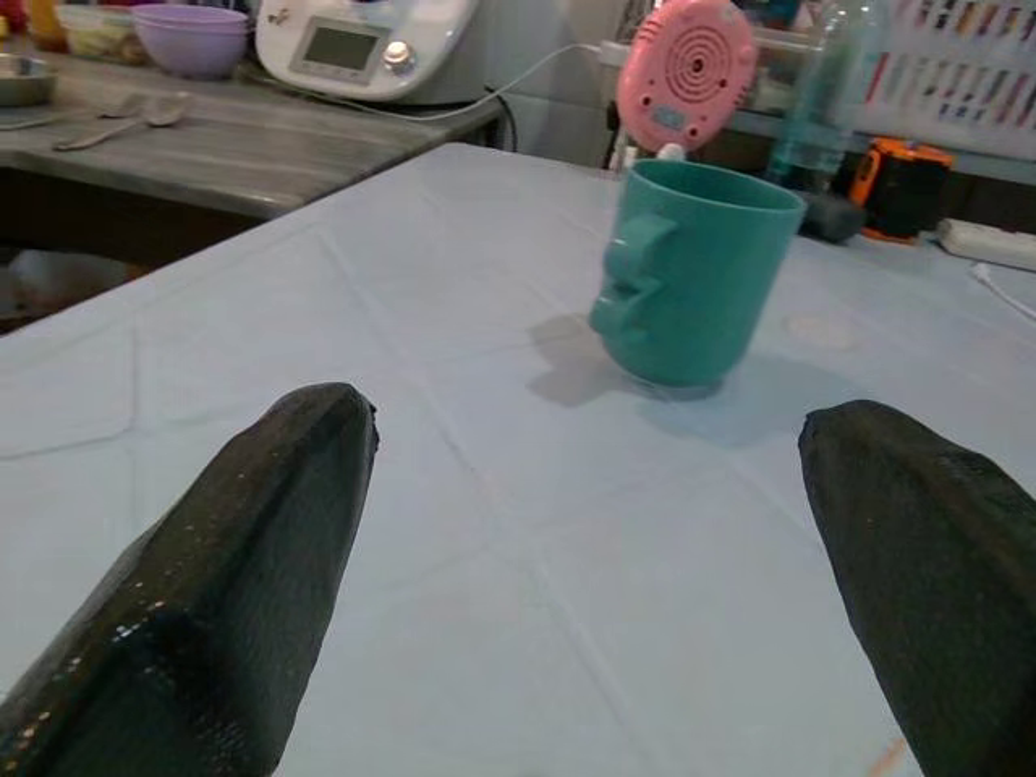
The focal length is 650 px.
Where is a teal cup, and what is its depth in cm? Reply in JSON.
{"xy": [703, 235], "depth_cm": 27.2}
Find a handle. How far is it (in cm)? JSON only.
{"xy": [632, 284], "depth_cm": 28.4}
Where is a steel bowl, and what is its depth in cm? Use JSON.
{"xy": [26, 80], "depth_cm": 63.8}
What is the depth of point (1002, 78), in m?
0.654
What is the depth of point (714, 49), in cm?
66.4
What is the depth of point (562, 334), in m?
0.366
